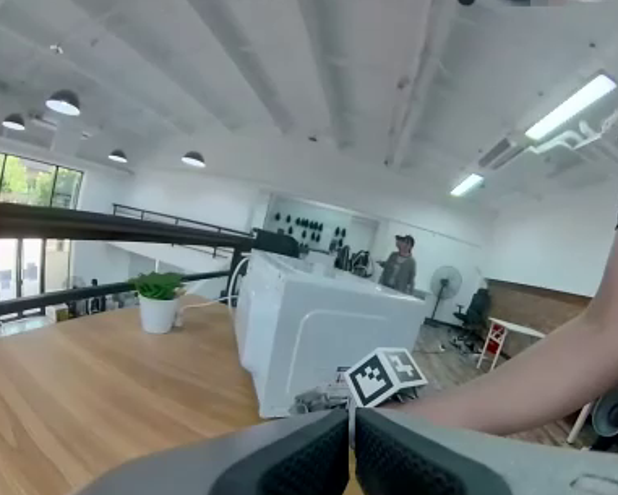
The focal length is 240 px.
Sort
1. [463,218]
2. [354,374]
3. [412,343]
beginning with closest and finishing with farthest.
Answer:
[354,374]
[412,343]
[463,218]

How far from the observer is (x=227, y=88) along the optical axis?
171.83 inches

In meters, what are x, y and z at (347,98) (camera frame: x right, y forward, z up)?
(0.563, 3.796, 2.486)

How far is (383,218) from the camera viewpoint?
525.1 centimetres

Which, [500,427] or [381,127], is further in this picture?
[381,127]

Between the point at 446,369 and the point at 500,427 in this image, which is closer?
the point at 500,427

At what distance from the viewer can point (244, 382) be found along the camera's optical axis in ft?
1.573

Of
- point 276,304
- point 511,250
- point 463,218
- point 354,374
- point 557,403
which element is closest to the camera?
point 557,403

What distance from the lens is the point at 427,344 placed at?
11.181 feet

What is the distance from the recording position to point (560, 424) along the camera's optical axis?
1289mm

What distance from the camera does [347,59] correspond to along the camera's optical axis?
2.929 m

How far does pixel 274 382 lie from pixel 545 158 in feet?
14.080

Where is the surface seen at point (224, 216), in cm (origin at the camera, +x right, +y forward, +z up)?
(-202.9, 595.0, 75.8)

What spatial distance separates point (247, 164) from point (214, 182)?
35.83 inches

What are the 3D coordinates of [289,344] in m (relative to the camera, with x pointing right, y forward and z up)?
(-0.033, 0.362, -0.149)

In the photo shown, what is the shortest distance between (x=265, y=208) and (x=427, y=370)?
4729mm

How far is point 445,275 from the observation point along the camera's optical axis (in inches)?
189.23

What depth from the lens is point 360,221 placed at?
548.5cm

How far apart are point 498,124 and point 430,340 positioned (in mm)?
3595

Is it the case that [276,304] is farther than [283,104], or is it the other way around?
[283,104]

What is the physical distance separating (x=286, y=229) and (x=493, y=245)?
4.788 metres

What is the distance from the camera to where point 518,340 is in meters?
2.794

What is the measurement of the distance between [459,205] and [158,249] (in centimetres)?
683.7
